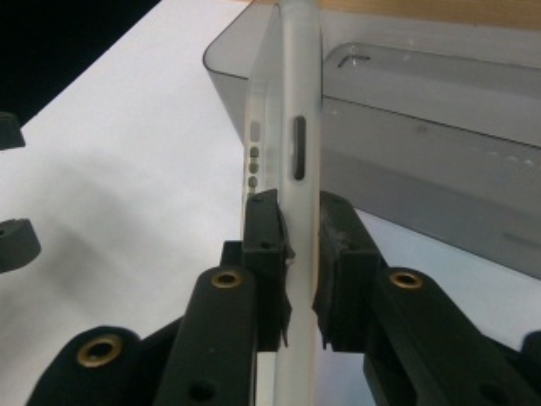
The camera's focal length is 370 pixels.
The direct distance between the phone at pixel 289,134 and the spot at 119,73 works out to 40.6 cm.
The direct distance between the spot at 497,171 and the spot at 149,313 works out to 22.0 cm.
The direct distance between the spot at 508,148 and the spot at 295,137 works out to 10.1 cm.
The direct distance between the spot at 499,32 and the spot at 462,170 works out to 21.2 cm.
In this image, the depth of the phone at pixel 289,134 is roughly 8.6 cm.
